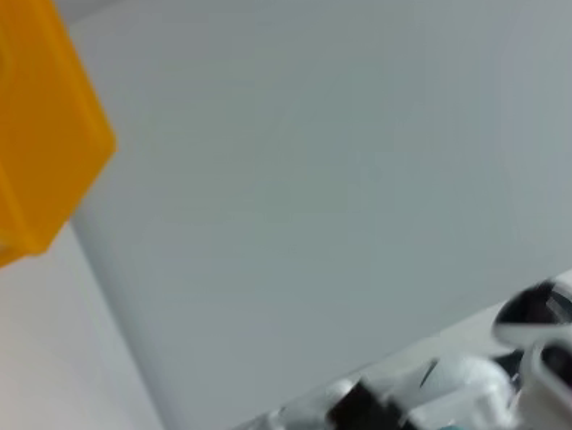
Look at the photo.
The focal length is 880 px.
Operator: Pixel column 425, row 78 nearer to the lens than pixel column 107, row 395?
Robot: No.
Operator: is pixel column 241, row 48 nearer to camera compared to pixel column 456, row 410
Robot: Yes.
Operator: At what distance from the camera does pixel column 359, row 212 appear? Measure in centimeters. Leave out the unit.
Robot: 79.2
